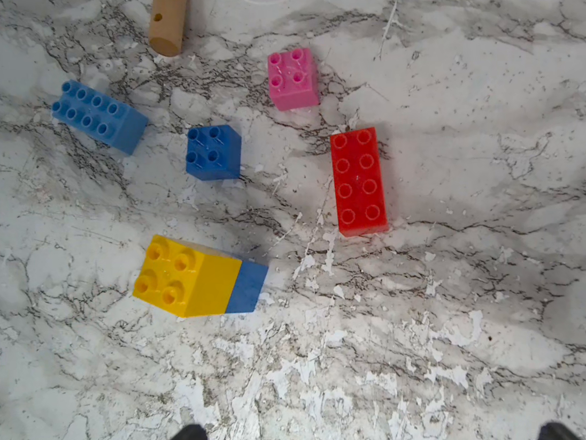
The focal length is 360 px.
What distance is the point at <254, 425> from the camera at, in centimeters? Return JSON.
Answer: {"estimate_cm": 24.4}
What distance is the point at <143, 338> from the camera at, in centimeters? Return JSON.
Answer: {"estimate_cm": 28.6}
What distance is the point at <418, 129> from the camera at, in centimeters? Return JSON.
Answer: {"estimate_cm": 24.7}
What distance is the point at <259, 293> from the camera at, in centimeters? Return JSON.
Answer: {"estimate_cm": 25.8}
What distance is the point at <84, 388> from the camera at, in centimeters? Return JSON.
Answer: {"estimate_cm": 29.3}
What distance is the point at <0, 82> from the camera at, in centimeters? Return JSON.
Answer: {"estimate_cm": 38.5}
